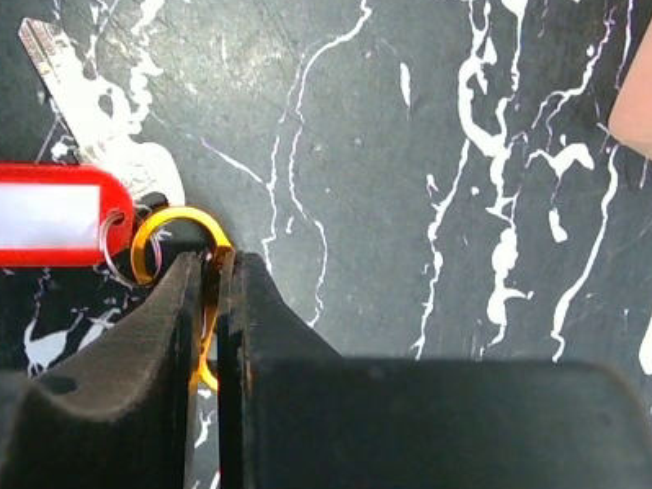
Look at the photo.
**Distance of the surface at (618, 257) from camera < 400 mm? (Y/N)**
Y

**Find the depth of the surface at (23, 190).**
126 mm

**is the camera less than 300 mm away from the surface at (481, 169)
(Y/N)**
Y

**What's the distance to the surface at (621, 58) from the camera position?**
194 mm

